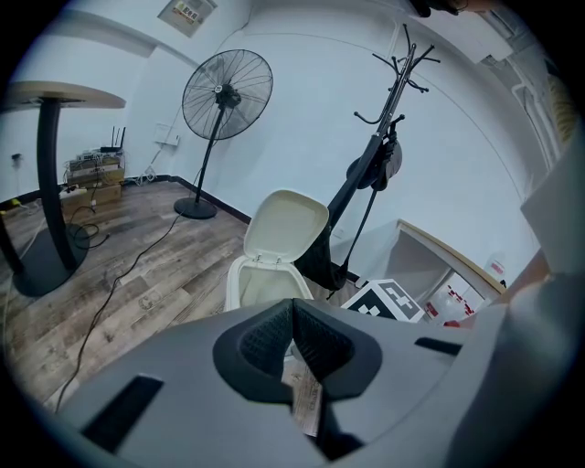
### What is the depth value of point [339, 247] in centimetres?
126.0

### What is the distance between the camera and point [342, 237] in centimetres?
122.8

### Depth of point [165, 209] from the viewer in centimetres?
98.2

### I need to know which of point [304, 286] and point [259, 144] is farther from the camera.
point [259, 144]

